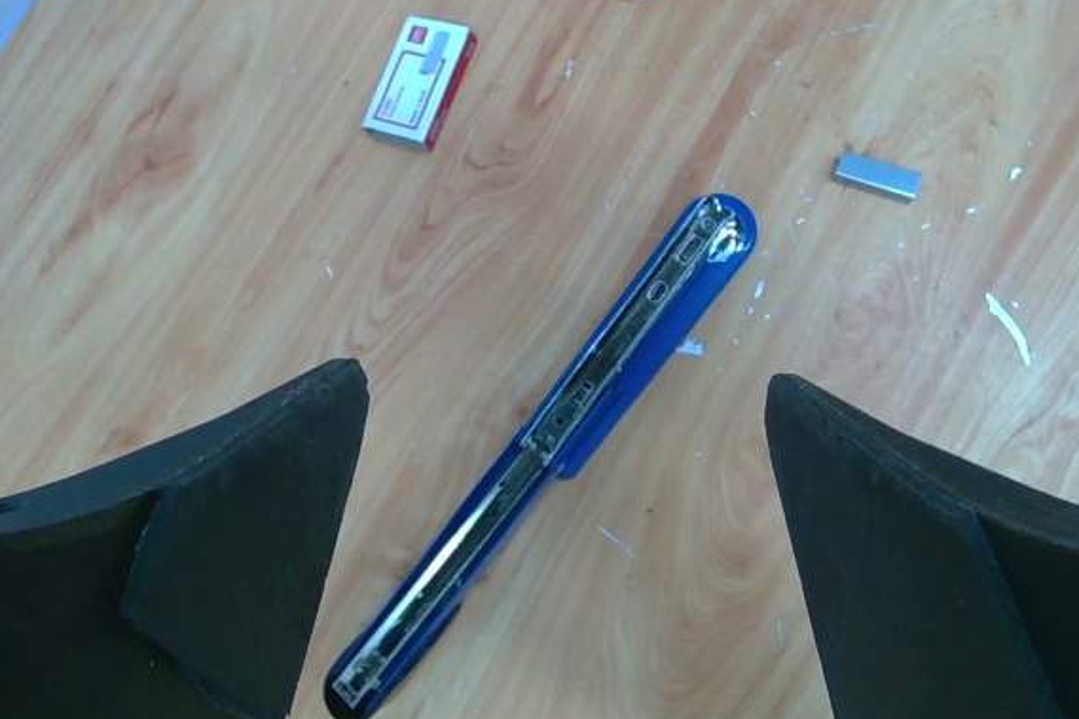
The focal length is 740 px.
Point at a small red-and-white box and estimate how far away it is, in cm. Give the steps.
Position in the image: (421, 76)
Edges: (396, 138), (444, 21)
Span in pixels = √((444 - 396)² + (138 - 21)²) = 126 px
Physical span ≈ 7.1 cm
Depth = focal length × physical span / span in pixels = 740 × 7.1 / 126 = 41.7 cm
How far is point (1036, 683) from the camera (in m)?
0.068
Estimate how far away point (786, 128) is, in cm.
36.0
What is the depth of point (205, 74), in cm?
43.9
